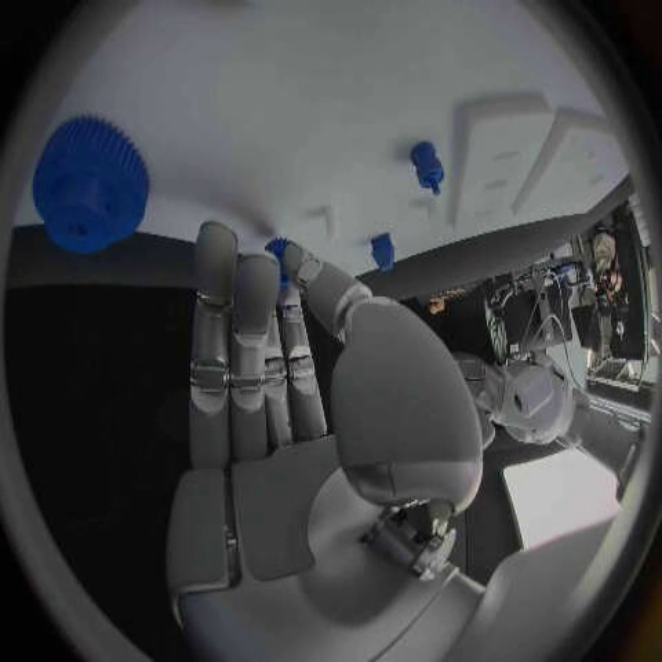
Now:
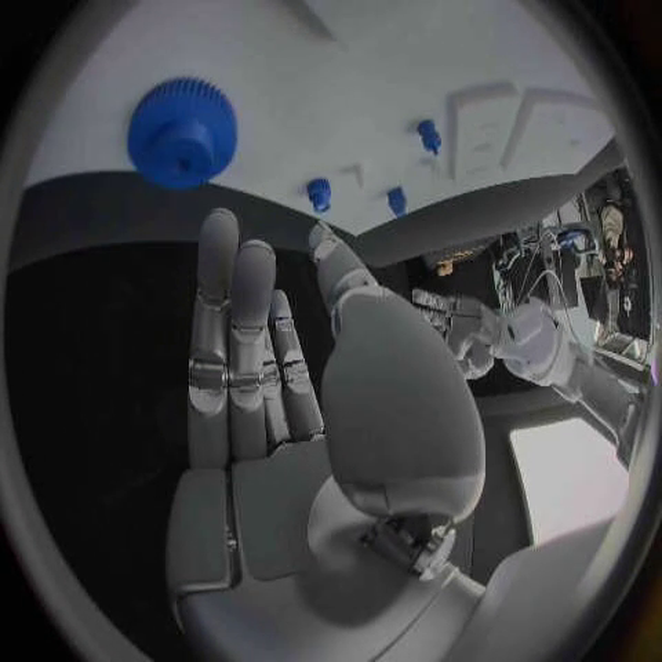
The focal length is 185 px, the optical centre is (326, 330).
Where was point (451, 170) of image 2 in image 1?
[453, 213]
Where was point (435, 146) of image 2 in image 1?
[435, 182]
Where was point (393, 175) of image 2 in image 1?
[380, 220]
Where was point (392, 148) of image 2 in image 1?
[374, 183]
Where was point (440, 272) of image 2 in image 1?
[432, 309]
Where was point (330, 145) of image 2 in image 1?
[282, 181]
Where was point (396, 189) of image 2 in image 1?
[382, 236]
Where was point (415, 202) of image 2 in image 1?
[405, 250]
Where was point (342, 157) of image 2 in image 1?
[304, 197]
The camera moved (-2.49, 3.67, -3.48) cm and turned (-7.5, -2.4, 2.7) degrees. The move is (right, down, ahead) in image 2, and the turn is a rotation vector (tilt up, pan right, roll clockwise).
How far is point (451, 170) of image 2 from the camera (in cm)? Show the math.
Same point in image 1: (453, 213)
Lens distortion: too large to triangulate
Depth ≈ 14.3 cm
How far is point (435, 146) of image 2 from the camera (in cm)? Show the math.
Same point in image 1: (435, 182)
Lens distortion: too large to triangulate
Depth ≈ 9.4 cm
